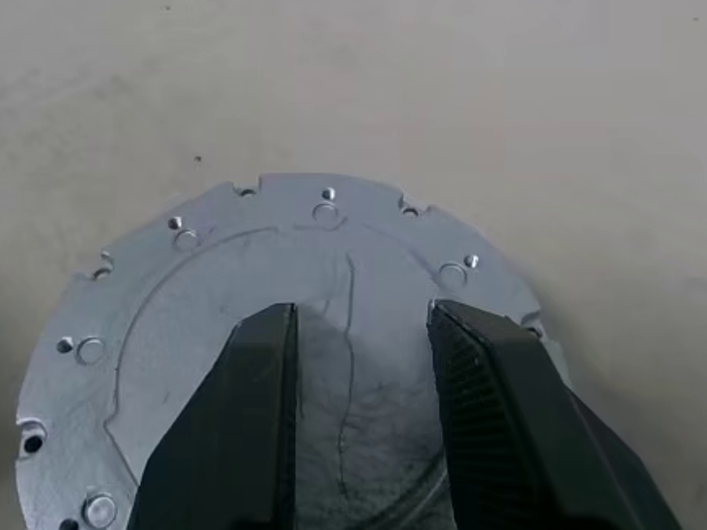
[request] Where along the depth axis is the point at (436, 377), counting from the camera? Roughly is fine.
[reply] 10cm
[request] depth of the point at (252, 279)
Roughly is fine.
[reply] 11cm
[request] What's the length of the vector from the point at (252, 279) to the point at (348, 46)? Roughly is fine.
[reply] 12cm
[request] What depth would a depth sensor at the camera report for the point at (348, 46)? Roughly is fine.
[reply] 20cm
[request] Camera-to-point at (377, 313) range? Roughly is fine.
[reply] 10cm
